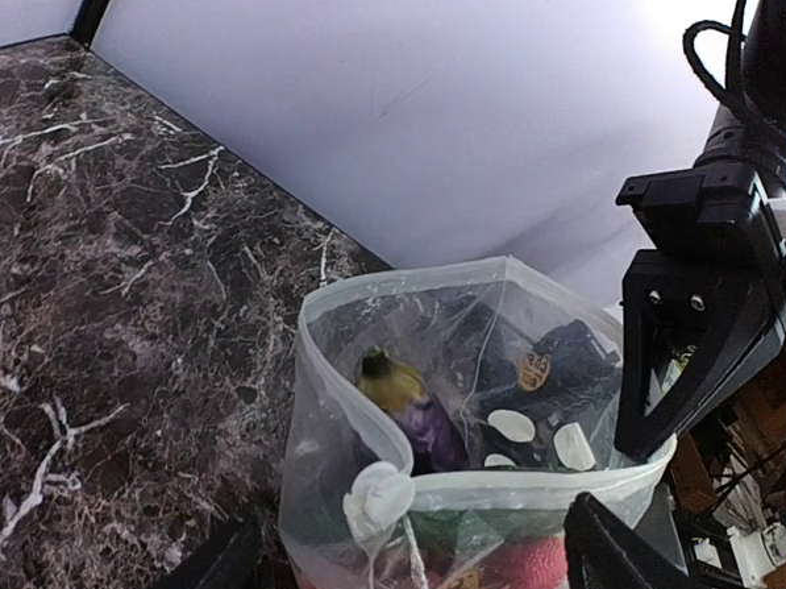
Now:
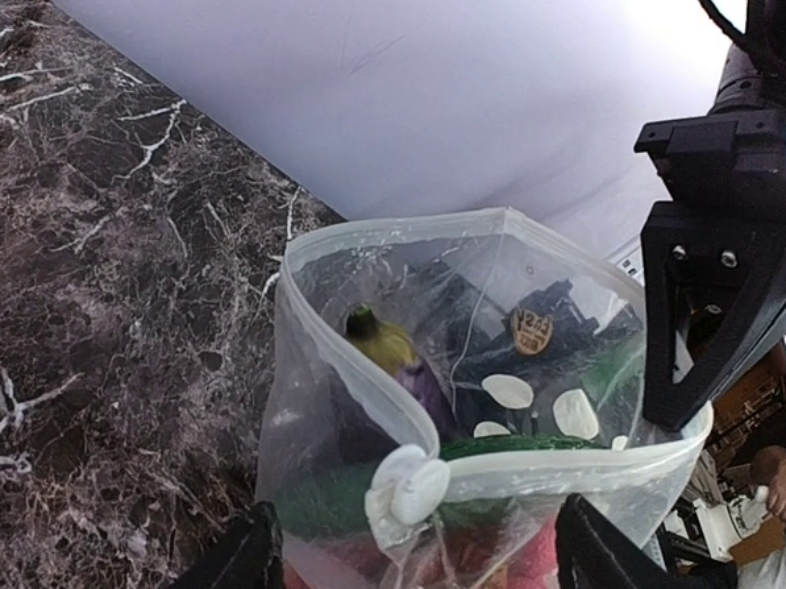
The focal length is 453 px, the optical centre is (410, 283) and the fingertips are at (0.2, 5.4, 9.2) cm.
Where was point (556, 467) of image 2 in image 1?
[510, 486]
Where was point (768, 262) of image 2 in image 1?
[731, 306]
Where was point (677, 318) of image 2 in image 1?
[653, 357]
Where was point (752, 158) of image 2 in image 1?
[715, 210]
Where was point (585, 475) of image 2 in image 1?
[538, 494]
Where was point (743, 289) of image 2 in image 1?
[708, 331]
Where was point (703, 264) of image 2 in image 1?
[679, 307]
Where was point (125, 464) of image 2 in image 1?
[166, 485]
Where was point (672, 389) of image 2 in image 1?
[640, 422]
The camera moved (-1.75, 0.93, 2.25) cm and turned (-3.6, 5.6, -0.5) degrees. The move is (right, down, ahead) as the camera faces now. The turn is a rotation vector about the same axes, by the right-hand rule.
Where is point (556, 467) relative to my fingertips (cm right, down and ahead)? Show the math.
In image 1: (510, 486)
Lens distortion: significant, but it mostly cancels in the depth
With the camera's turn undone = (510, 486) rotated by (3.6, -5.6, 0.5) degrees = (461, 450)
Disparity in x = 461 - 556 = -95 px
Pixels from centre = 461 - 410 = 51 px
Depth = (focal length · move right - pixels from centre · move ahead) / disparity = (453 · (-1.75) - 51 · 2.25) / (-95) = (-792.75 - 114.75) / (-95) = -907.5 / (-95) = 9.6 cm
Right of the camera ≈ 3.4 cm
Down from the camera ≈ 4.3 cm
Offset = (right, down, depth) - fingertips = (3.4, 4.3, 9.6) - (0.2, 5.4, 9.2) = (3.2, -1.1, 0.4) cm
Would closing now pinch that exact spot? maybe
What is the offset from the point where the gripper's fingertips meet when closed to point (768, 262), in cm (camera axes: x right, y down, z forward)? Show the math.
In image 1: (731, 306)
Lens distortion: too large to triangulate
Depth ≈ 11.7 cm
Right of the camera ≈ 11.9 cm
Down from the camera ≈ -0.7 cm
Offset = (right, down, depth) - fingertips = (11.9, -0.7, 11.7) - (0.2, 5.4, 9.2) = (11.7, -6.1, 2.5) cm
Would closing now pinch that exact spot? no
